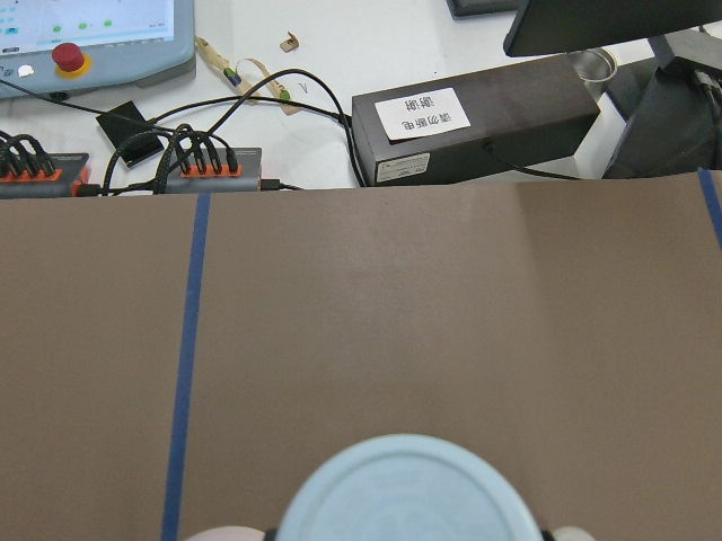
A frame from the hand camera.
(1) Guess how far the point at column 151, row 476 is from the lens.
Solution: Approximately 32.1 cm.
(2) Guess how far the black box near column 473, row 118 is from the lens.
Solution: Approximately 49.1 cm.
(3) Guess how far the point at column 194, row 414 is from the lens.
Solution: Approximately 33.8 cm.
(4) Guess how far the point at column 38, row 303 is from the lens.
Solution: Approximately 36.7 cm.
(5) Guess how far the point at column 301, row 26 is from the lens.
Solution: Approximately 63.1 cm.
